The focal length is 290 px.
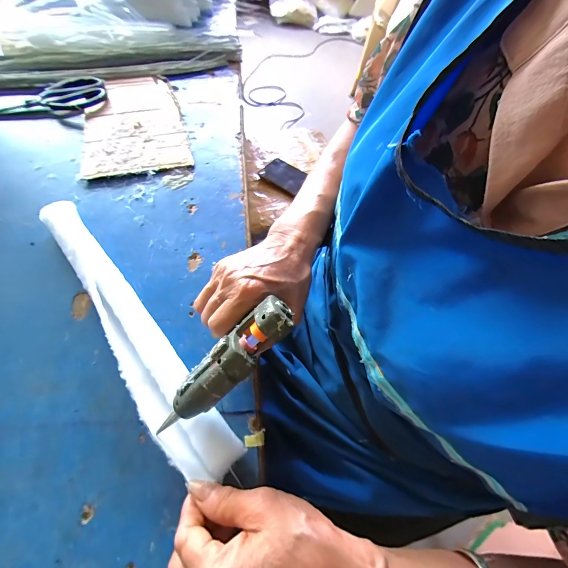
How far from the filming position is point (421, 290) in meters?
0.165

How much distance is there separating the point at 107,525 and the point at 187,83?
0.633 metres

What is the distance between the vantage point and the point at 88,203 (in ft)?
1.208

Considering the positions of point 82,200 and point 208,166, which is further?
point 208,166

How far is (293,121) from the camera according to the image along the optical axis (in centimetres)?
159.9

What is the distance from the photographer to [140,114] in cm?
46.2

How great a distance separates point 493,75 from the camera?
143 mm

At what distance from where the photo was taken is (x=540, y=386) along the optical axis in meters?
0.125

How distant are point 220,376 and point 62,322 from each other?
0.672ft

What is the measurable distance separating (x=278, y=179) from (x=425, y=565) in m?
0.701

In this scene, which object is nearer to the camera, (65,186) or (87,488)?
(87,488)

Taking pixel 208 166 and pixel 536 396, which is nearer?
pixel 536 396

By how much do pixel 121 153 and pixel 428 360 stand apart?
46.6 centimetres

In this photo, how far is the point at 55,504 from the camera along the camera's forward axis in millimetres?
218

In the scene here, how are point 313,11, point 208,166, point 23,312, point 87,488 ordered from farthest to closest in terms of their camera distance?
point 313,11 → point 208,166 → point 23,312 → point 87,488

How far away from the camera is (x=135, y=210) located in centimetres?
36.9

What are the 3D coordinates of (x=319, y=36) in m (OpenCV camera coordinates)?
(0.247, -1.701, 1.988)

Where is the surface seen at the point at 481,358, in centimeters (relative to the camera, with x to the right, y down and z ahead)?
(9.7, 3.7, 14.2)

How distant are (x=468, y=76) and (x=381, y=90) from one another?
8.3cm

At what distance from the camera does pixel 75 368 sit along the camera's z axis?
269 mm

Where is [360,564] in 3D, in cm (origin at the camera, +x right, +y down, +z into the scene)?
(4.2, 15.5, 16.0)

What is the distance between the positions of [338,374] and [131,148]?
16.54 inches

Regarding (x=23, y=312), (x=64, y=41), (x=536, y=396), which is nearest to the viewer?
(x=536, y=396)
